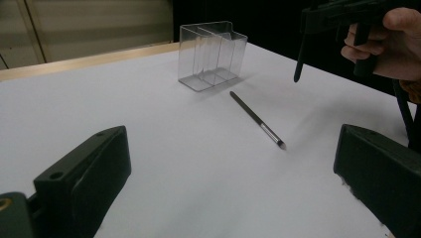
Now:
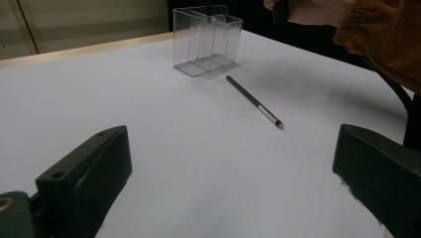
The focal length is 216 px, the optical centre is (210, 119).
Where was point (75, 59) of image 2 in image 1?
[82, 69]
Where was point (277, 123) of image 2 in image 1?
[279, 143]
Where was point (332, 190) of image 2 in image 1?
[332, 217]
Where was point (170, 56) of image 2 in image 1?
[175, 69]
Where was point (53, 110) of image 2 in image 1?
[58, 124]
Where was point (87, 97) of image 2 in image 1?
[93, 111]
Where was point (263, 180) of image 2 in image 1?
[264, 204]
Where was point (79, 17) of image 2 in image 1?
[86, 21]
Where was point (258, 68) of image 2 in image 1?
[262, 84]
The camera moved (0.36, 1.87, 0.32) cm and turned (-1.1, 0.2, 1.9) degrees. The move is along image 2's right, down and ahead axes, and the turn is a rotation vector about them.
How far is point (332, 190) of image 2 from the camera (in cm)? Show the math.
In image 1: (332, 217)
Lens distortion: small
Without the rotation = (332, 217) rotated by (1.1, -0.2, -1.9) degrees = (333, 208)
Parallax in y = 208 - 190 = 18 px
Pixels from centre = 208 - 119 = 89 px
Depth = (focal length × move down - pixels from centre × move ahead) / parallax = (216 × 1.87 - 89 × 0.32) / 18 = (403.92 - 28.48) / 18 = 375.44 / 18 = 20.9 cm
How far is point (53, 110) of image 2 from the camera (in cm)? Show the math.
In image 1: (58, 124)
Lens distortion: small
Without the rotation = (58, 124) rotated by (1.1, -0.2, -1.9) degrees = (57, 125)
Parallax in y = 125 - 110 = 15 px
Pixels from centre = 125 - 119 = 6 px
Depth = (focal length × move down - pixels from centre × move ahead) / parallax = (216 × 1.87 - 6 × 0.32) / 15 = (403.92 - 1.92) / 15 = 402 / 15 = 26.8 cm
